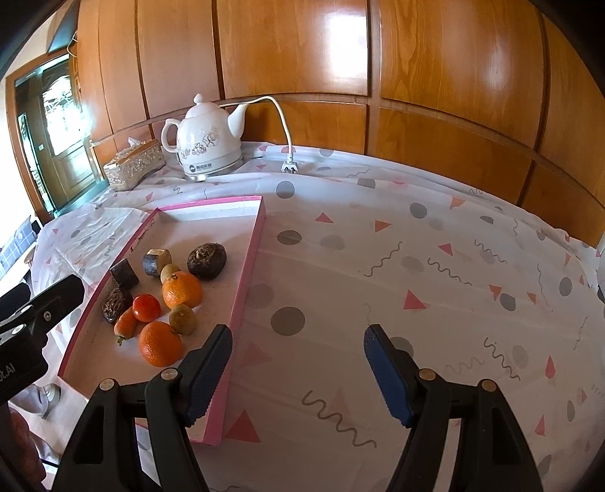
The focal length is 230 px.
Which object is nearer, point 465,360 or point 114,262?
point 465,360

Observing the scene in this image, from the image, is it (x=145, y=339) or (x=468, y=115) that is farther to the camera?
(x=468, y=115)

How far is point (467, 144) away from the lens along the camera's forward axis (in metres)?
0.330

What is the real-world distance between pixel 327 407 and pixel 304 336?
0.066 meters

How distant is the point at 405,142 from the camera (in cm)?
39.7

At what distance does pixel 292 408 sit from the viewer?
0.150 meters

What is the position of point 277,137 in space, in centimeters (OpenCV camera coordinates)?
(-4.9, -30.7, 50.7)

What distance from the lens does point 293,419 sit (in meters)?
0.144

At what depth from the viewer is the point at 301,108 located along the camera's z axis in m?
0.435

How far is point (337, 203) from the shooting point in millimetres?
352

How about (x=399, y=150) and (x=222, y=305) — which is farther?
(x=399, y=150)

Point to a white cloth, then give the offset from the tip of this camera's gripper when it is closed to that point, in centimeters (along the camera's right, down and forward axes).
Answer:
[416,265], offset (14.5, -3.5, 13.0)

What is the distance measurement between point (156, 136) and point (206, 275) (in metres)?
0.765

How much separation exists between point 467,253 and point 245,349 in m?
0.317

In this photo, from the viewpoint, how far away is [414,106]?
337mm

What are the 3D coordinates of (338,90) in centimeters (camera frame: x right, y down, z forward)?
(8.6, -35.8, 37.7)

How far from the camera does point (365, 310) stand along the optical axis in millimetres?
215

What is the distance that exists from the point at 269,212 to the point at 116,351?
0.274 m
